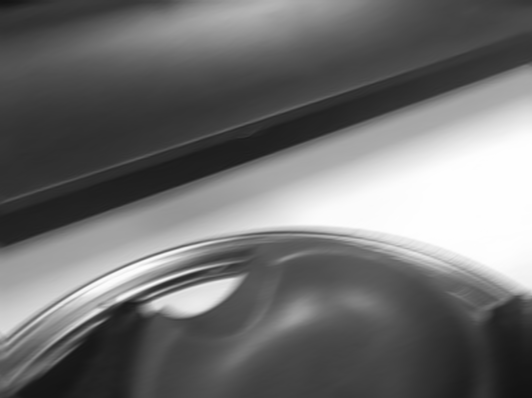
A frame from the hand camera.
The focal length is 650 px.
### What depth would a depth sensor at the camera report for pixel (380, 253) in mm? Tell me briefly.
It's 106 millimeters away.

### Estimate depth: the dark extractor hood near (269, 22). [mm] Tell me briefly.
That's 354 millimeters.

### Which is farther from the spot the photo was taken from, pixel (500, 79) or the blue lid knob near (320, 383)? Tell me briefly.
Looks like pixel (500, 79).

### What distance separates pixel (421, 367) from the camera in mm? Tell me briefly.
That's 98 millimeters.

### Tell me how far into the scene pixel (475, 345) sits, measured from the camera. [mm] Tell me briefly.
Roughly 98 millimeters from the viewpoint.

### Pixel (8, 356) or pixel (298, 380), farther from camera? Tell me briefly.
Pixel (8, 356) is the more distant one.

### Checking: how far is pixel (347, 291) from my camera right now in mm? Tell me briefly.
Approximately 103 millimeters.

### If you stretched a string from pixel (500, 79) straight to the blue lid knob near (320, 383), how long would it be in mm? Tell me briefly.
That's roughly 434 millimeters.

